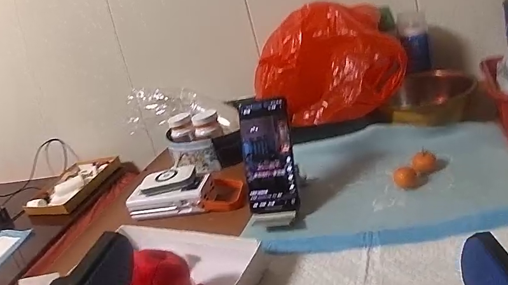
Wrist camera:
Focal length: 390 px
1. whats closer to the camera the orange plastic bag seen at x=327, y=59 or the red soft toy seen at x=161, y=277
red soft toy
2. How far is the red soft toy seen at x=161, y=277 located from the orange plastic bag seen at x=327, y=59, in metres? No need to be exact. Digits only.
0.47
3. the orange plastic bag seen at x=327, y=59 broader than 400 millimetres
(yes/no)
no
